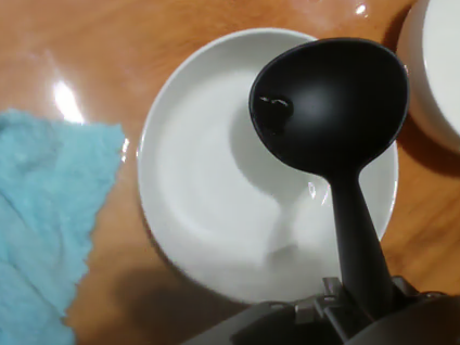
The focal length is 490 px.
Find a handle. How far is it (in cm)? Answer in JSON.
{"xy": [367, 282], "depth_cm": 15.2}
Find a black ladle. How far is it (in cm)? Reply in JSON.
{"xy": [331, 90], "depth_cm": 23.5}
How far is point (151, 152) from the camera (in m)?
0.325
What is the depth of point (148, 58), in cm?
37.8
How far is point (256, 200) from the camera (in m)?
0.394
